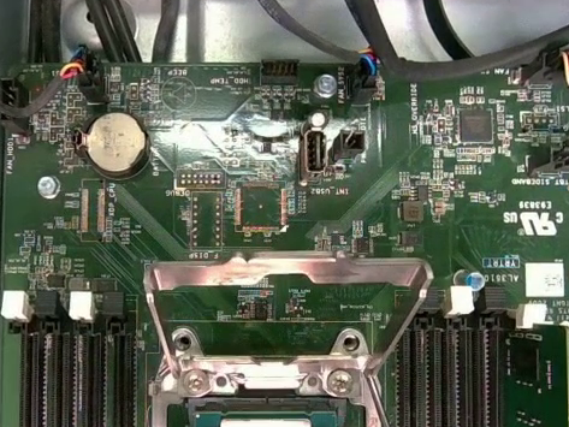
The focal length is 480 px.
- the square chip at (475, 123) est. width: 11 millimeters
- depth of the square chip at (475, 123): 163 millimeters
